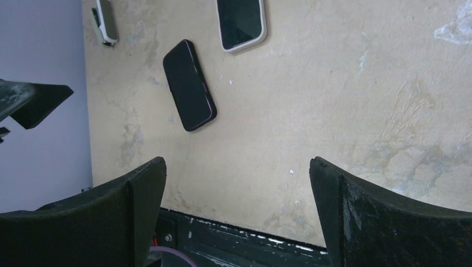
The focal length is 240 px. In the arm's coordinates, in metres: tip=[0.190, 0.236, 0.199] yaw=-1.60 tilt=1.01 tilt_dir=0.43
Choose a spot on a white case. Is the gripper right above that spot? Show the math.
White case: pixel (250, 44)
Where the gripper would land: (326, 145)
Offset right in the picture: about -0.104 m
Offset up in the picture: about 0.141 m
Picture right, in the arm's axes = (cos(yaw), sin(yaw)) = (cos(-1.60), sin(-1.60)) = (-0.029, -1.000)
Picture up, in the arm's axes = (-sin(yaw), cos(yaw)) = (1.000, -0.029)
Move = offset right * picture right + offset up * picture up = -0.104 * (-0.029, -1.000) + 0.141 * (1.000, -0.029) = (0.144, 0.100) m
New position = tip + move = (0.190, 0.236) + (0.144, 0.100) = (0.334, 0.336) m
Distance to move = sqrt(0.144^2 + 0.100^2) = 0.175 m
Lined up (within 0.02 m)? 0.175 >= 0.02, so no
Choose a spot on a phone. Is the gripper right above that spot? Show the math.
Phone: pixel (182, 69)
Where the gripper would land: (326, 145)
Offset right in the picture: about -0.239 m
Offset up in the picture: about 0.123 m
Picture right, in the arm's axes = (cos(yaw), sin(yaw)) = (cos(-1.60), sin(-1.60)) = (-0.029, -1.000)
Picture up, in the arm's axes = (-sin(yaw), cos(yaw)) = (1.000, -0.029)
Move = offset right * picture right + offset up * picture up = -0.239 * (-0.029, -1.000) + 0.123 * (1.000, -0.029) = (0.130, 0.235) m
New position = tip + move = (0.190, 0.236) + (0.130, 0.235) = (0.320, 0.471) m
Distance to move = sqrt(0.130^2 + 0.235^2) = 0.269 m
Lined up (within 0.02 m)? 0.269 >= 0.02, so no
